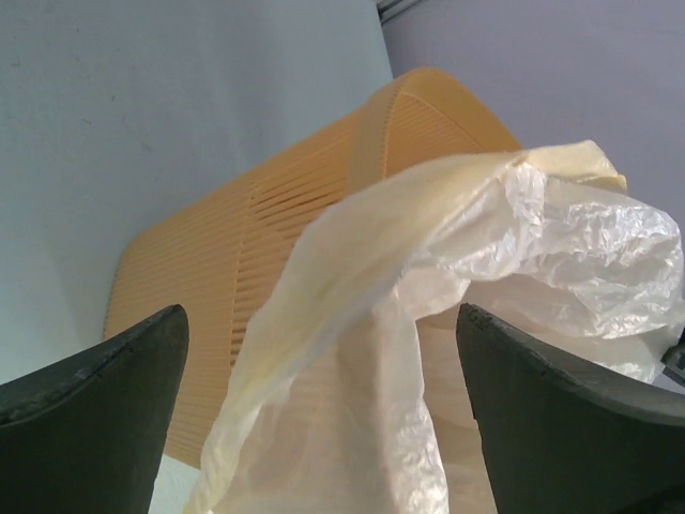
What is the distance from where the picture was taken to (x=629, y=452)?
0.066 meters

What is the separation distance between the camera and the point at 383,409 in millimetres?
163

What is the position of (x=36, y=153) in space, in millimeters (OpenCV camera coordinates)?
(-245, -83, 357)

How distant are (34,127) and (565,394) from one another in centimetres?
41.9

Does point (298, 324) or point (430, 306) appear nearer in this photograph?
point (298, 324)

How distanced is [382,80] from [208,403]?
66.8 cm

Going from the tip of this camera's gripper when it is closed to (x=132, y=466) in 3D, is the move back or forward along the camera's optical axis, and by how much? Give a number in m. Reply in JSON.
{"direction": "back", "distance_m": 0.046}

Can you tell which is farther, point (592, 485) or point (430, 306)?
point (430, 306)

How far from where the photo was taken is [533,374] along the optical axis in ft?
0.311

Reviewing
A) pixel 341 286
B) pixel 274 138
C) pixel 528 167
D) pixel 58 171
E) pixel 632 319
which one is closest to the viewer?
pixel 341 286

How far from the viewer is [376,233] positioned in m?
0.143

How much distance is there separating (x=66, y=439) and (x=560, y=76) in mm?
812

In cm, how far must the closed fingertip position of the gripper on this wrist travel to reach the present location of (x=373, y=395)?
3.9

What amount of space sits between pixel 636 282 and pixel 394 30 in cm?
73.4

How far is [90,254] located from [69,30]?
19.9cm

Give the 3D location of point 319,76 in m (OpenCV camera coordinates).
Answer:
(-0.033, -0.256, 0.653)

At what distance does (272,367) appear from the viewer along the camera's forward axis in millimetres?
156

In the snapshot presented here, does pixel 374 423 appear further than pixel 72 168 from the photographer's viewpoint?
No

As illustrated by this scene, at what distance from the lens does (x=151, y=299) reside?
32.4 cm

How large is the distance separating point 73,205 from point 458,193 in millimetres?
344

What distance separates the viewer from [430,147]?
0.294 meters

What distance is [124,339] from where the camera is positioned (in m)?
0.108

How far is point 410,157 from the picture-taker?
0.974ft

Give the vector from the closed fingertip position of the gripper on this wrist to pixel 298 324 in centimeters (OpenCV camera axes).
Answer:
(-0.8, 0.4, 0.2)

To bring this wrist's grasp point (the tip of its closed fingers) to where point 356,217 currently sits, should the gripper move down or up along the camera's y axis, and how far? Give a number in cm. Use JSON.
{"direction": "up", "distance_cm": 3.1}

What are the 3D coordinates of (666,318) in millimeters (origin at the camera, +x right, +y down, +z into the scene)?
(217, 41, 313)

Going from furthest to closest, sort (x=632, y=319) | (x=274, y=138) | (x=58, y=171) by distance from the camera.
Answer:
(x=274, y=138) > (x=58, y=171) > (x=632, y=319)
